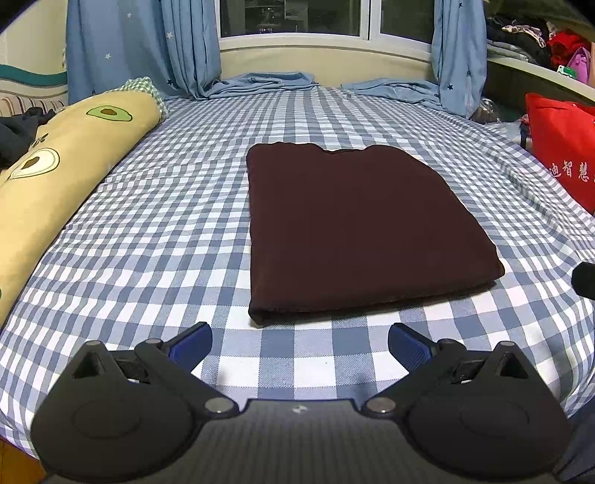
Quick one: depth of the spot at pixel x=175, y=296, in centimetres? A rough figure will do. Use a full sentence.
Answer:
The spot at pixel x=175, y=296 has a depth from the camera of 25cm.
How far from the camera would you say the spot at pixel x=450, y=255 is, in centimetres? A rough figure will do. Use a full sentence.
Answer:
The z-distance from the camera to the spot at pixel x=450, y=255 is 25cm.
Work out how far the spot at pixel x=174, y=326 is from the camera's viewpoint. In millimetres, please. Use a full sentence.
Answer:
The estimated depth of the spot at pixel x=174, y=326 from the camera is 228mm.
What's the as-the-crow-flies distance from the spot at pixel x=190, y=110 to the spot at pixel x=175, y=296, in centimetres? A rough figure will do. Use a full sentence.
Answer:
distance from the spot at pixel x=190, y=110 to the spot at pixel x=175, y=296 is roughly 97cm
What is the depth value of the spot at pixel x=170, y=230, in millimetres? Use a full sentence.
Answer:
The camera sees the spot at pixel x=170, y=230 at a depth of 338mm.
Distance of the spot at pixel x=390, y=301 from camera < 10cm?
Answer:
No
